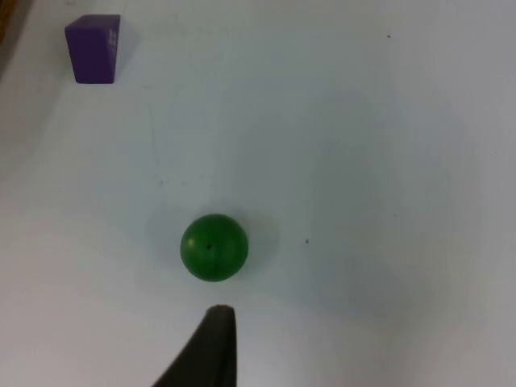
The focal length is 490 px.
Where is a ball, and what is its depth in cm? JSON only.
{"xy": [214, 247], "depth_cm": 30.9}
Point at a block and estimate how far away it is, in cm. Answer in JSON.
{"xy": [93, 47], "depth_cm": 36.1}
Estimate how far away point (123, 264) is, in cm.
34.8
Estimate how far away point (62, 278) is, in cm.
34.7
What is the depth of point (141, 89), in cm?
37.7
